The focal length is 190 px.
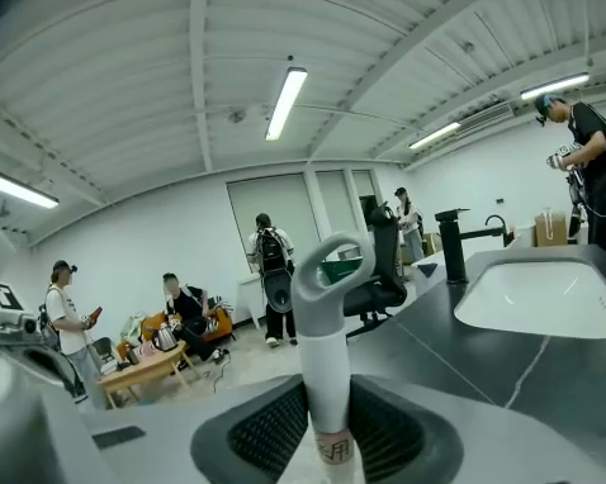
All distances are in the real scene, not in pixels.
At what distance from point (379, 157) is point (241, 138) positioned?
293.7 centimetres

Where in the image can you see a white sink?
(541, 297)

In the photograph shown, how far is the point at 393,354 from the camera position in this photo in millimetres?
209

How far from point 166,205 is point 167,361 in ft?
8.642

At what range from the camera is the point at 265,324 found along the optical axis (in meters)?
2.834

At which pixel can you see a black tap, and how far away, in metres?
[453, 246], 0.373 metres

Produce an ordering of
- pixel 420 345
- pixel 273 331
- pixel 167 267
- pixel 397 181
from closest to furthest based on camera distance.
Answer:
pixel 420 345
pixel 273 331
pixel 167 267
pixel 397 181

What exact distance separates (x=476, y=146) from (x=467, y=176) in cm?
70.2

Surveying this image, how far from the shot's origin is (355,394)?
6.9 cm

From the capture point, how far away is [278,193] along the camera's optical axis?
3756 millimetres

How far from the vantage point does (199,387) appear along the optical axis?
4.684 ft

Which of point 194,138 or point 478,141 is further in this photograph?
point 478,141

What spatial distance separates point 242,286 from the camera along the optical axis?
9.411 ft

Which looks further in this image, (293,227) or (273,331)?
(293,227)

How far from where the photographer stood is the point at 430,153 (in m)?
3.875

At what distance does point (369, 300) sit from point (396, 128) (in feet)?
11.773

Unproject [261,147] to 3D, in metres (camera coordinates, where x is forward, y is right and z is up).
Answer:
(3.256, -0.722, 1.628)

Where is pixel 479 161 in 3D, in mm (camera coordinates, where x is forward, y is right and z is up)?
(3050, 3633, 1935)

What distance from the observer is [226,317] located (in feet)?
8.249
